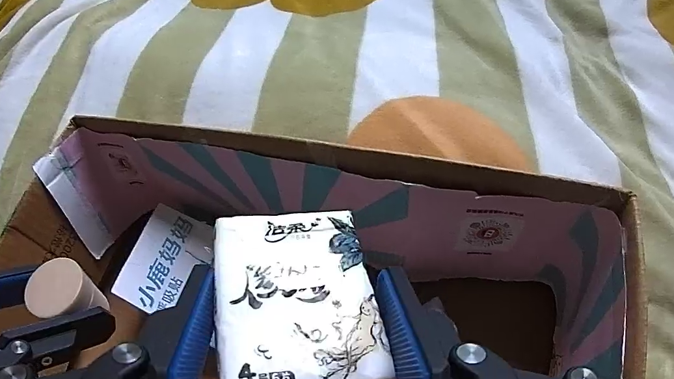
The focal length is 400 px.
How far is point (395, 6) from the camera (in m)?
0.353
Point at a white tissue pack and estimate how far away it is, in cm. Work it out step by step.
Location: (300, 332)
Opposite edges: (215, 317), (376, 304)
Size in the image = √((376 - 215)² + (317 - 304)²) = 162 px
True size ≈ 4.4 cm
Distance from the camera = focal length · true size / size in the image = 400 · 4.4 / 162 = 10.9 cm
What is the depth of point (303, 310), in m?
0.104
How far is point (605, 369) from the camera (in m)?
0.102
